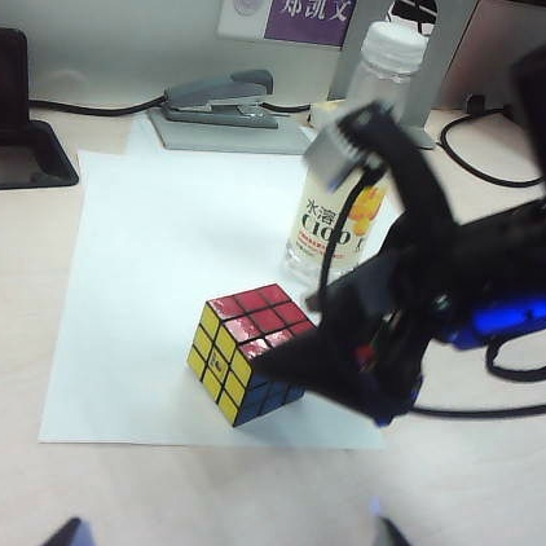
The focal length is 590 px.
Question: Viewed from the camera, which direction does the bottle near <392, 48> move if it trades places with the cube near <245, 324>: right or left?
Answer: left

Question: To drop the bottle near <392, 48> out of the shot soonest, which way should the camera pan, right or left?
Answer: left

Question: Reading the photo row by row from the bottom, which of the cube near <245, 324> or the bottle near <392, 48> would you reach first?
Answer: the cube

